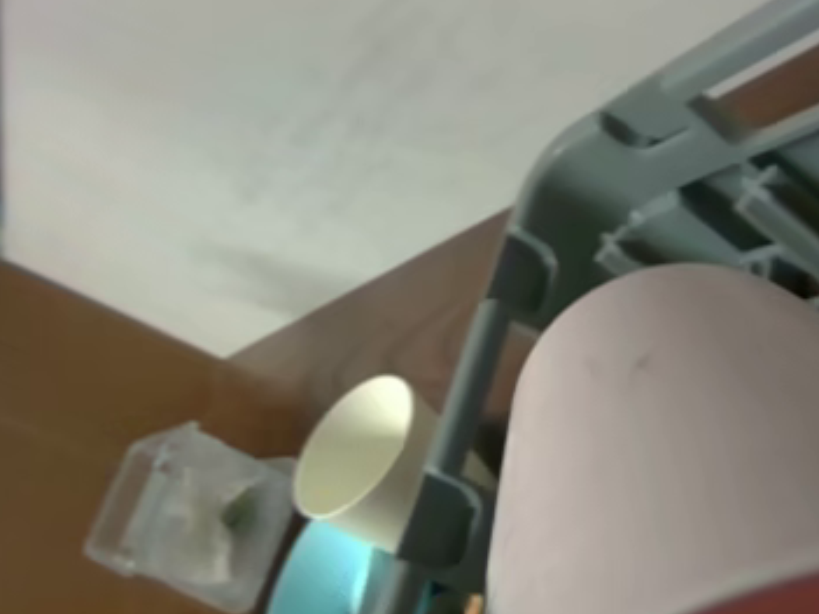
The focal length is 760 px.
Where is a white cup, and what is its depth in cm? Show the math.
Pixel: (355, 430)
Opposite edges: (338, 526), (400, 379)
Size in pixels = √((400 - 338)² + (526 - 379)²) = 160 px
True size ≈ 7.2 cm
Depth = focal length × true size / size in pixels = 760 × 7.2 / 160 = 34.2 cm
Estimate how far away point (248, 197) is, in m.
0.676
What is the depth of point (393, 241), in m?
0.666
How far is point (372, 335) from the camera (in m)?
0.681
